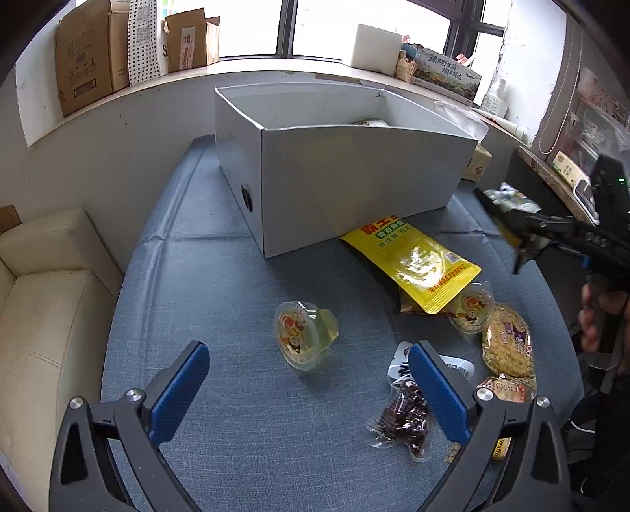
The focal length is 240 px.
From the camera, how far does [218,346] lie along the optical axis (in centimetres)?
16.6

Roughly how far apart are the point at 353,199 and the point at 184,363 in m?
0.19

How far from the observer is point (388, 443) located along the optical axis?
13.2 cm

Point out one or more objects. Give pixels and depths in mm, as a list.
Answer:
- jelly cup (301, 333): 148 mm
- yellow pouch (414, 264): 196 mm

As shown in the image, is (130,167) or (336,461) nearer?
(336,461)

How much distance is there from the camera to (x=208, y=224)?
0.781ft

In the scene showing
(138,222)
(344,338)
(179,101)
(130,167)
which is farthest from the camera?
(138,222)

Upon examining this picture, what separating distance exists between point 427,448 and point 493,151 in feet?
2.34

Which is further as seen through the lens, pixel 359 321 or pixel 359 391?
pixel 359 321

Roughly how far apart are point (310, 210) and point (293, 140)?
0.223 ft

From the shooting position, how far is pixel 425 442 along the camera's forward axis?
0.13 m

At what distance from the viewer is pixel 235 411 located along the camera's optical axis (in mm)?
139

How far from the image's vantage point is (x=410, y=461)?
0.12 m

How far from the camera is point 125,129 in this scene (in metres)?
0.32

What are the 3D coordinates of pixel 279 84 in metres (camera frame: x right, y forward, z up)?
(-0.043, 0.256, 0.259)

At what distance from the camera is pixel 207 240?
0.741 feet

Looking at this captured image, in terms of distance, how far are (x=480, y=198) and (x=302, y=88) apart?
276 millimetres

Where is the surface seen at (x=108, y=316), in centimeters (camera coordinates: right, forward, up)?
(-63.5, 55.5, -13.8)
